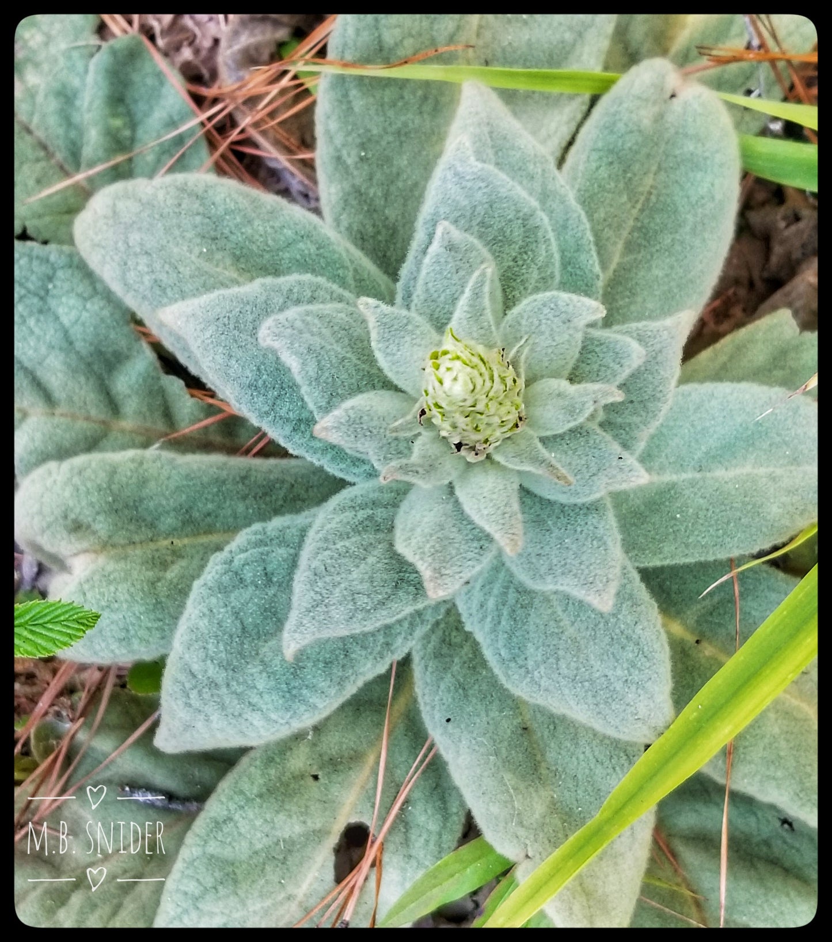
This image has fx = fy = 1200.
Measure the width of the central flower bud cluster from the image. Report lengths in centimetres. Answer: approx. 4.1 centimetres
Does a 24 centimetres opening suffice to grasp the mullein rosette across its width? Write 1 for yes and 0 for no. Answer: 0
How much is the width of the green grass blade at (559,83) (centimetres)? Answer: approx. 0.9 centimetres
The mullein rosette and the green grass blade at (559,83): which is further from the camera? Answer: the green grass blade
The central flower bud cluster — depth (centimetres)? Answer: approx. 43.9 centimetres
